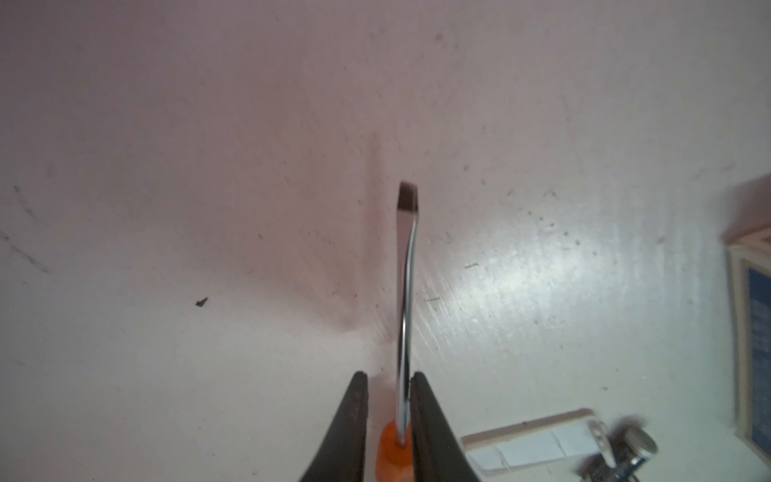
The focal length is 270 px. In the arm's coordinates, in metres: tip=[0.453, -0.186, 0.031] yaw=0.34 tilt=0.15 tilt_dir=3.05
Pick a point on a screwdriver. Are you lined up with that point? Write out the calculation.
Screwdriver: pixel (406, 292)
Going straight down, the gripper lands at: (391, 350)
Error right in the image ≈ 0.006 m
Error up in the image ≈ 0.028 m
Image right, in the arm's axes = (cos(yaw), sin(yaw)) = (cos(0.34), sin(0.34)) = (0.943, 0.333)
Image up, in the arm's axes = (-sin(yaw), cos(yaw)) = (-0.333, 0.943)
Move = error right · image right + error up · image up = 0.006 · (0.943, 0.333) + 0.028 · (-0.333, 0.943) = (-0.004, 0.028) m
New position = tip + move = (0.453, -0.186) + (-0.004, 0.028) = (0.449, -0.158) m
Length of the move = √((-0.004)² + 0.028²) = 0.028 m
Lined up (within 0.02 m)? 0.028 ≥ 0.02, so no
